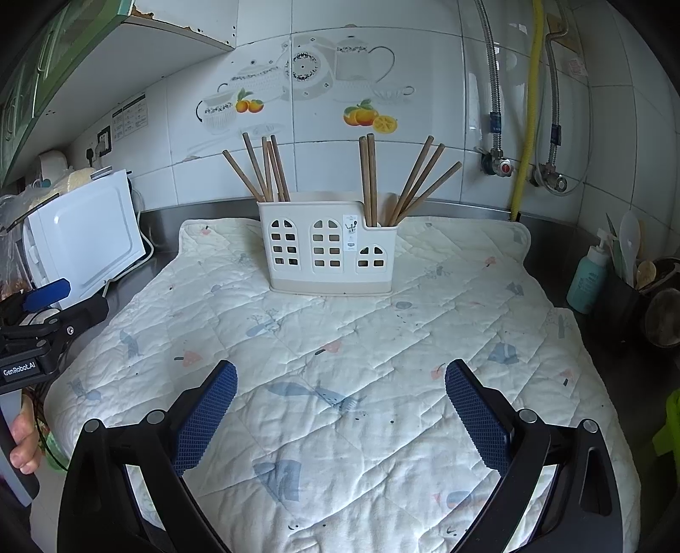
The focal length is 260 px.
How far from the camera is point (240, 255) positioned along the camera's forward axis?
52.7 cm

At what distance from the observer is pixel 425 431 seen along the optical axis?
0.668 feet

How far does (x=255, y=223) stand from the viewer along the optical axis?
0.520 meters

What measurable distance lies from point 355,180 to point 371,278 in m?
0.222

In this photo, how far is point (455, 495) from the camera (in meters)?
0.146

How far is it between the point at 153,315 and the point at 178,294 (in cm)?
6.5

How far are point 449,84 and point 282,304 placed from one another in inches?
19.56

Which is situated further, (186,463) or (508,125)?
(508,125)

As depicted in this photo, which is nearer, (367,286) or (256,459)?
(256,459)

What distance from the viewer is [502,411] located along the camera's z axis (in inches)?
2.48

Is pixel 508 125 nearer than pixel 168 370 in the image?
No

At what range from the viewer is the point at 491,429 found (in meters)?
0.061

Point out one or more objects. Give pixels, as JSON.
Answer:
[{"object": "teal bottle", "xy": [589, 281]}]

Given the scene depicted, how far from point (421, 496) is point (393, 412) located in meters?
0.088

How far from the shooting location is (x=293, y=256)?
14.67 inches

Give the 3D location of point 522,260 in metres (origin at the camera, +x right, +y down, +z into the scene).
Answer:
(0.398, -0.062, 0.465)

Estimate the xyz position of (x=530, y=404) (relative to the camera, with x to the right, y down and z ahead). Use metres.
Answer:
(0.205, 0.123, 0.205)

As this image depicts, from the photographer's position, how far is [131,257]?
20.05 inches
